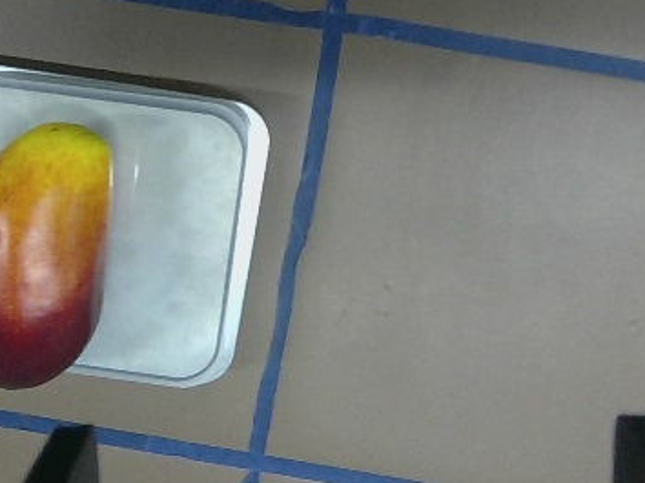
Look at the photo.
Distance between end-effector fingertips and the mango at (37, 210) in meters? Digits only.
0.235

